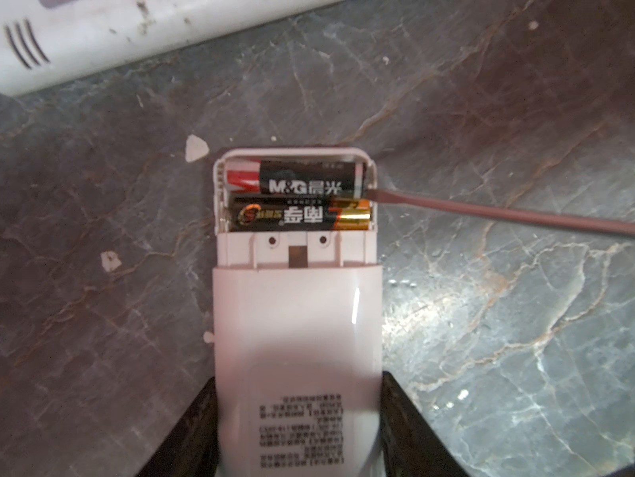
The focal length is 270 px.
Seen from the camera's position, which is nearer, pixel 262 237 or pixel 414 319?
pixel 262 237

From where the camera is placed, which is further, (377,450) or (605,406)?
(605,406)

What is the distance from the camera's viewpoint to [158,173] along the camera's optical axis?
0.09 meters

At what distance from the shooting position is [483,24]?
0.322ft

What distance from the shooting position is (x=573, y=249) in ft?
0.34

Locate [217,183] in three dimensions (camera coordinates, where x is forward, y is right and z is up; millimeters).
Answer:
(84, -32, 16)

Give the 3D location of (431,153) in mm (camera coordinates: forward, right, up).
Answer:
(99, 40, 28)

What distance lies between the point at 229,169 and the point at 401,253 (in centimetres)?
6.5

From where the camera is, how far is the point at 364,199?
85mm

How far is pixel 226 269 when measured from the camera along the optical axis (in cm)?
7.9

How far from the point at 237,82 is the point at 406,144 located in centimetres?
6.3

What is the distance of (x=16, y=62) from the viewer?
7.2 centimetres

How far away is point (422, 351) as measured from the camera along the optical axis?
0.10 meters

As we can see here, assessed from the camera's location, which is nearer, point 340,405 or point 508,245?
point 340,405

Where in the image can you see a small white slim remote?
(298, 322)

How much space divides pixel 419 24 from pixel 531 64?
42 millimetres

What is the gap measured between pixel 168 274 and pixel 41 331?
0.165 feet

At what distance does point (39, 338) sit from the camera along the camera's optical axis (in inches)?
3.54
